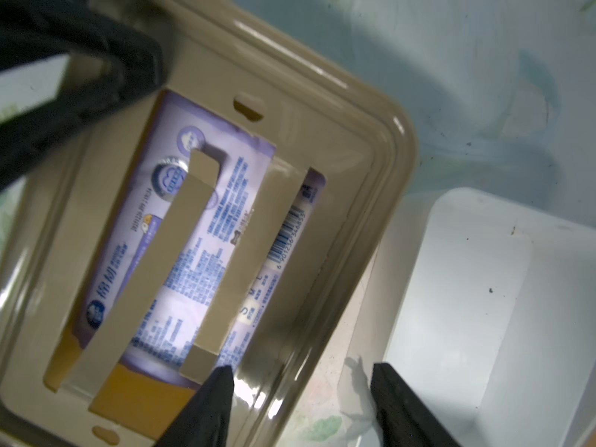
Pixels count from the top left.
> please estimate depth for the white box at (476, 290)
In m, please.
0.207
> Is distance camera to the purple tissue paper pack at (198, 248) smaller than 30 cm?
Yes.
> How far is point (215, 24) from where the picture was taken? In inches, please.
3.7
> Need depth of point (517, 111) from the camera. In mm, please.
202
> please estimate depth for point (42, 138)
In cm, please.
7.4
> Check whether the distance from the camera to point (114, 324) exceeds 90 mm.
Yes.
